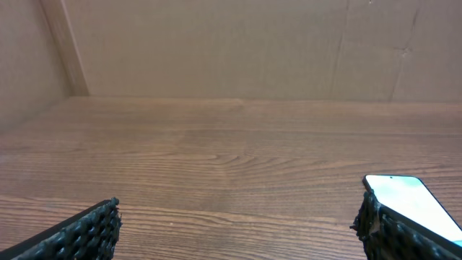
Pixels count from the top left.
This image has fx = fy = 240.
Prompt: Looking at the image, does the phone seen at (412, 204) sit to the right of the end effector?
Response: yes

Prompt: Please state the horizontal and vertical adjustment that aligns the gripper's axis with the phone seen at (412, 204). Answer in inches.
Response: right by 9.1 / down by 5.6

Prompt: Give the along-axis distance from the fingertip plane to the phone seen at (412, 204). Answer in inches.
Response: 6.1

